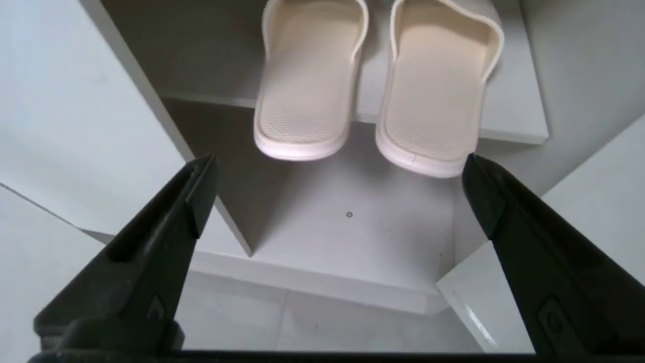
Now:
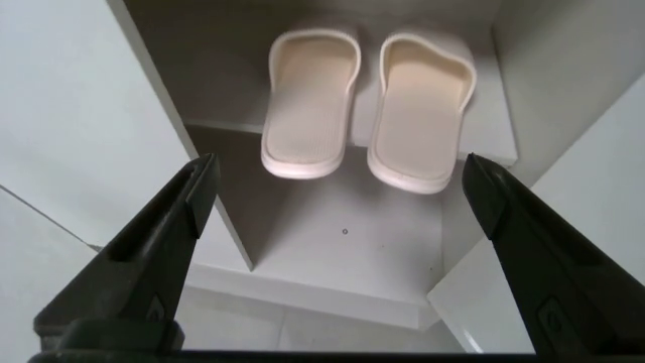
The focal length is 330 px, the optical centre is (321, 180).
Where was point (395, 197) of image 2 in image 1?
[405, 178]
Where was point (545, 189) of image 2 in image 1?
[588, 173]
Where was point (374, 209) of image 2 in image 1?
[381, 190]
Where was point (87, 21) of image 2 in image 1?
out of view
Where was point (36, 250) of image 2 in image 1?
[31, 232]
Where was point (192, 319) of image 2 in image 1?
[192, 302]
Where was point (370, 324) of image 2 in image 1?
[375, 308]
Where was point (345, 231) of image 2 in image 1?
[349, 214]
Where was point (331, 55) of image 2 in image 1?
[334, 18]
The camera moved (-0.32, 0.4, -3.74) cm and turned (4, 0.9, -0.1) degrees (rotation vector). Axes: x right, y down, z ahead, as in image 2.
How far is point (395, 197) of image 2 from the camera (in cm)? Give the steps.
In image 1: (405, 178)
Lens distortion: small
With the camera's turn undone = (405, 178) rotated by (-4, -0.9, 0.1) degrees = (400, 201)
Parallax in x = 400 − 395 = 5 px, too small to triangulate
Depth by eye ≈ 55.8 cm
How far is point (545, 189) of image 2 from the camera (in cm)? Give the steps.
In image 1: (588, 173)
Lens distortion: small
With the camera's turn undone = (588, 173) rotated by (-4, -0.9, 0.1) degrees = (580, 196)
Parallax in x = 580 − 545 = 35 px
Pixels from centre = 580 − 321 = 259 px
Depth = (focal length × move right − pixels from centre × move ahead) ÷ parallax = (330 × (-0.32) − 259 × (-3.74)) ÷ 35 = (-105.6 − (-968.66)) ÷ 35 = 863.06 ÷ 35 = 24.7 cm
